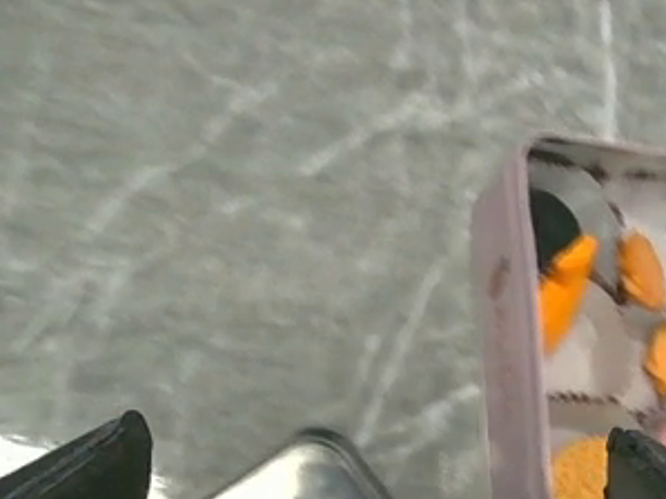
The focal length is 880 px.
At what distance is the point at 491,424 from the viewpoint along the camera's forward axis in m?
0.387

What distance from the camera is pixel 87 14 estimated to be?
16.82 inches

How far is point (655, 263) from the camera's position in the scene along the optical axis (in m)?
0.420

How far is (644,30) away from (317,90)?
0.213 meters

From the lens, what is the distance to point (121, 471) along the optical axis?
137mm

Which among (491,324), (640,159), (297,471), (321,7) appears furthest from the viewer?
(321,7)

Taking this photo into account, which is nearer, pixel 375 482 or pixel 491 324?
pixel 375 482

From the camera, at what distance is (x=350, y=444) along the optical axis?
0.372 metres

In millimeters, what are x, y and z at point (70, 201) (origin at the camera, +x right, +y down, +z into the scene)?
(-112, -20, 388)

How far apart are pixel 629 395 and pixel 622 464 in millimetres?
281

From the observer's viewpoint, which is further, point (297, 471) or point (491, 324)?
point (491, 324)

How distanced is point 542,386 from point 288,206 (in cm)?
14.6

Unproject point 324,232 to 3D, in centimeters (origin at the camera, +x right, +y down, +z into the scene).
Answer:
(-0.3, -0.7, 41.1)

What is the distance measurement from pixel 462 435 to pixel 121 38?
242 millimetres

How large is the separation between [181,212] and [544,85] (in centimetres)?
21.4

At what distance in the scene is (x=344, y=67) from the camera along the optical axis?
1.480 ft

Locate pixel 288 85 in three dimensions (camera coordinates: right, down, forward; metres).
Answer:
(-0.021, -0.079, 0.439)

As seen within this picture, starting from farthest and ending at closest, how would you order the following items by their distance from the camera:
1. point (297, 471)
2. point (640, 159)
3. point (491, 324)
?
point (640, 159), point (491, 324), point (297, 471)

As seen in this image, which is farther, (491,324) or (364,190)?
(364,190)

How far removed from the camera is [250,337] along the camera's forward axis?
0.382 m

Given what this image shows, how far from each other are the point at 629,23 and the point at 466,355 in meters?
0.242

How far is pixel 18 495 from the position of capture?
4.24 inches

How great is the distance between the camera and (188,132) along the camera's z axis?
1.362 ft
